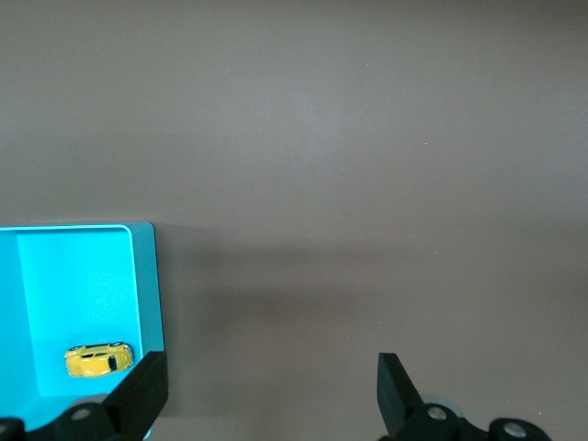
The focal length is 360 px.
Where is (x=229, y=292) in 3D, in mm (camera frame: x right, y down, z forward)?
(-112, 113, 592)

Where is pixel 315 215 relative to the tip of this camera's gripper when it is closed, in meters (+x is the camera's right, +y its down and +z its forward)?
(0.040, -0.077, 0.410)

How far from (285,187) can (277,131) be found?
0.288 feet

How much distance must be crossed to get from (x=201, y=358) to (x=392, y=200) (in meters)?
0.418

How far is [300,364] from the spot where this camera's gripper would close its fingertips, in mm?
483

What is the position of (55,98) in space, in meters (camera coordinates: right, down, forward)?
(-0.371, -0.193, 0.542)

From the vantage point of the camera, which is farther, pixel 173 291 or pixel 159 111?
pixel 173 291

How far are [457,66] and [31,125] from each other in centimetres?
66.4

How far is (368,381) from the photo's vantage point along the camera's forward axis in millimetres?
619

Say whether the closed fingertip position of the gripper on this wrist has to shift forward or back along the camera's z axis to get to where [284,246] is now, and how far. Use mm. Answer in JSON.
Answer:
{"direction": "forward", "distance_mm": 417}

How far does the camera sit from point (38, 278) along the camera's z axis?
23.01 inches

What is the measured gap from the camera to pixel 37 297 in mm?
589

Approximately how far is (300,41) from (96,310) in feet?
1.789

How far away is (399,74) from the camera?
54.3 centimetres

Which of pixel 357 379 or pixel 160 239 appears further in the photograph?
pixel 357 379

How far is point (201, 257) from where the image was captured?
22.94 inches

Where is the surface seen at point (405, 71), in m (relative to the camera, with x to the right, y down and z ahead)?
(0.167, -0.235, 0.543)

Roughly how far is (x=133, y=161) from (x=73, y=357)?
33.3cm

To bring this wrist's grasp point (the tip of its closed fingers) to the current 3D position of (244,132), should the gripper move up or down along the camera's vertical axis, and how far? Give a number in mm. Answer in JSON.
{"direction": "up", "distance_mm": 205}

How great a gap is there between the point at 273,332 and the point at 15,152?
0.501 metres

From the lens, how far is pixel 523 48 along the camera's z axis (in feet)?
1.770

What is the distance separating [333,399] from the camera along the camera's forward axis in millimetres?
623

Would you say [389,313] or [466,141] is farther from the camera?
[389,313]

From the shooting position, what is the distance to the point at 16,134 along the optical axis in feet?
1.803

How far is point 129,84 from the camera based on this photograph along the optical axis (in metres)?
0.541
